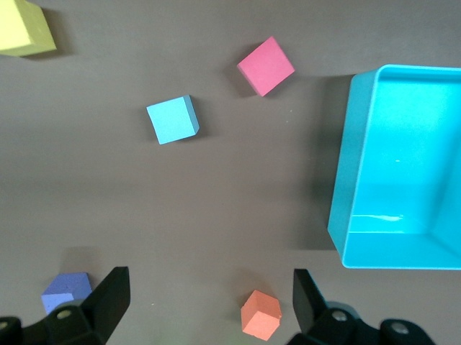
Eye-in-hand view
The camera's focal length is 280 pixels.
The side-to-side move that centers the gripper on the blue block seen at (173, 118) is 0.074 metres to the left.
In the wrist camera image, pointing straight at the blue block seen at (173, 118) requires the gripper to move up.
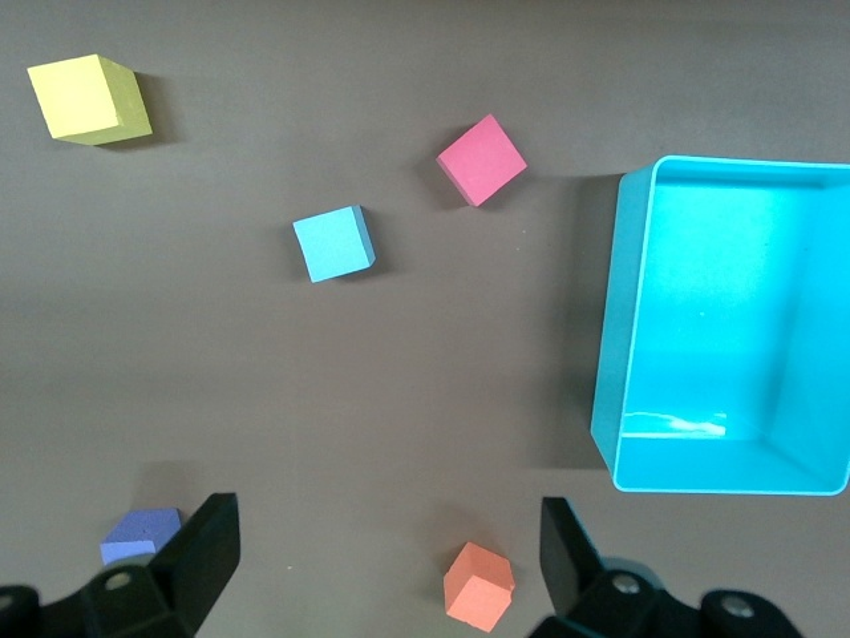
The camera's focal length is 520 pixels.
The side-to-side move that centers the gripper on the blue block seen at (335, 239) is 0.074 metres to the left.
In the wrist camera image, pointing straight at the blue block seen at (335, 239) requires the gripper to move up.
